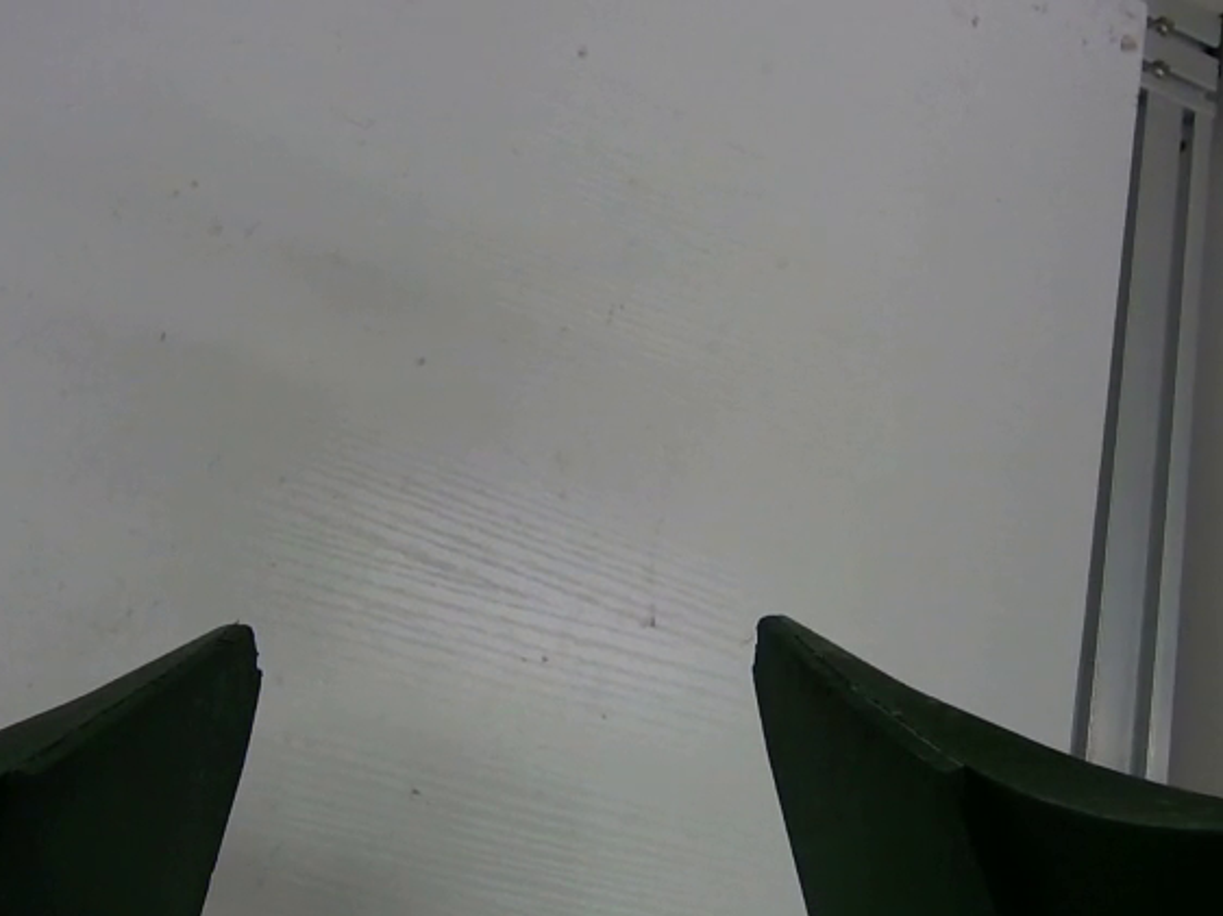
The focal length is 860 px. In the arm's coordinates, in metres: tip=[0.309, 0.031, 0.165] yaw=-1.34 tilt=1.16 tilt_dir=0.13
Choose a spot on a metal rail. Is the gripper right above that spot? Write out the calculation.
Metal rail: at (1123, 436)
Where the gripper would land: (429, 703)
Error right in the image ~ 0.307 m
Error up in the image ~ 0.117 m
Image right, in the arm's axes = (cos(yaw), sin(yaw)) = (cos(-1.34), sin(-1.34)) = (0.229, -0.973)
Image up, in the arm's axes = (-sin(yaw), cos(yaw)) = (0.973, 0.229)
Move = error right * image right + error up * image up = 0.307 * (0.229, -0.973) + 0.117 * (0.973, 0.229) = (0.184, -0.272) m
Goal = tip + move = (0.309, 0.031) + (0.184, -0.272) = (0.493, -0.241) m
Distance to move = sqrt(0.184**2 + (-0.272)**2) = 0.328 m
Lined up (within 0.02 m)? 0.328 >= 0.02, so no
